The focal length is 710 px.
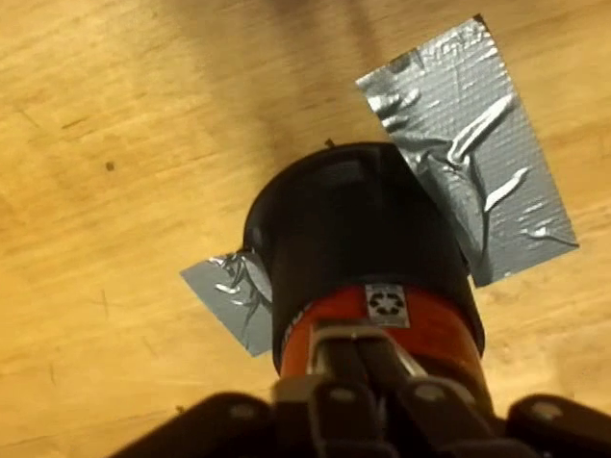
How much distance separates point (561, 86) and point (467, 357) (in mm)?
113

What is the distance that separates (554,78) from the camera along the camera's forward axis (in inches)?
11.13

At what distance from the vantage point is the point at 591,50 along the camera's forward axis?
10.88 inches

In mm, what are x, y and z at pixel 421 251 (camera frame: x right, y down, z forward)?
(43, 9, 275)

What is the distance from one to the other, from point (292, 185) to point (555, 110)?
106mm

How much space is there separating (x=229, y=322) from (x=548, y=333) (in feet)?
0.53

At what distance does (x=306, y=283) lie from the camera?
266 millimetres

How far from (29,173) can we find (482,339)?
7.84 inches

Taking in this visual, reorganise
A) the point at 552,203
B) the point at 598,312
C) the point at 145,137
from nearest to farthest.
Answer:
1. the point at 145,137
2. the point at 552,203
3. the point at 598,312

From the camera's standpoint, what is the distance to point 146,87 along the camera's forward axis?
0.28m

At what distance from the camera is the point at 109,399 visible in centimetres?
40.1

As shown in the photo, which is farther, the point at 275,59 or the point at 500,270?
the point at 500,270

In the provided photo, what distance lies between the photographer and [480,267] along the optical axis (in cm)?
34.1

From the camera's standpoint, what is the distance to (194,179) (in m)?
0.30

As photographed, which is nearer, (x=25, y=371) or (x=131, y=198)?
(x=131, y=198)

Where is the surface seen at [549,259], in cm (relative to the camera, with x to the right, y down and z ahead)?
(11.1, 1.4, 34.1)

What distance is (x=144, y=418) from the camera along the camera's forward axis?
413 millimetres

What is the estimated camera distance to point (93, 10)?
255 mm

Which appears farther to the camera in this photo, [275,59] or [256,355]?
[256,355]

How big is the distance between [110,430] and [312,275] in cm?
22.4

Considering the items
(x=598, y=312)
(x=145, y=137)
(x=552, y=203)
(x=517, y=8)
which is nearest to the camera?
(x=517, y=8)

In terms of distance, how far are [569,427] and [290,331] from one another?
15.2 cm

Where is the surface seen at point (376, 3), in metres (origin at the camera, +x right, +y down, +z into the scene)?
(0.024, -0.080, 0.260)
